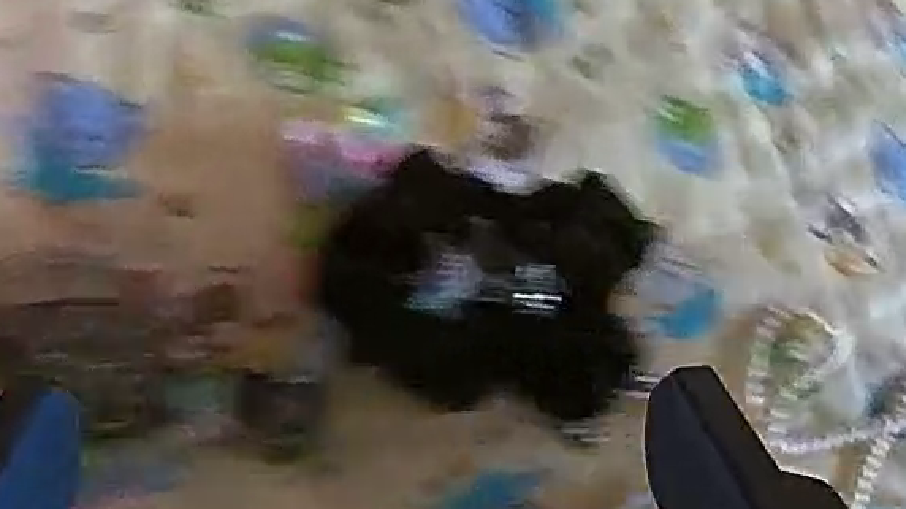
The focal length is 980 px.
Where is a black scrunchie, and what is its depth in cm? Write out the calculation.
Pixel: (545, 251)
Edge pixels: (317, 265), (611, 310)
Size in the image = sqrt((611 - 317)**2 + (310 - 265)**2) = 297 px
Physical size ~ 7.0 cm
Depth = focal length * physical size / size in the image = 980 * 7.0 / 297 = 23.1 cm
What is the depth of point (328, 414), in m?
0.215
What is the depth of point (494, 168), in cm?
25.8
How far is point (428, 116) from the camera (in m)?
0.261
